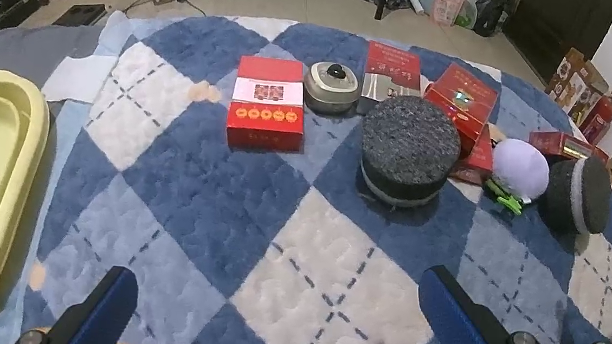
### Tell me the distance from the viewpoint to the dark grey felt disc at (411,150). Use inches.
7.5 inches

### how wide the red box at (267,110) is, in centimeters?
5.3 centimeters

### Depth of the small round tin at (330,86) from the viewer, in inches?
10.4 inches

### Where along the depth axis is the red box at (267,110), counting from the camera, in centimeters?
23.5 centimeters

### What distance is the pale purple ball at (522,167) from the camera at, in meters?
0.227 meters

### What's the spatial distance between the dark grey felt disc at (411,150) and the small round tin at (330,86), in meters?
0.102 meters

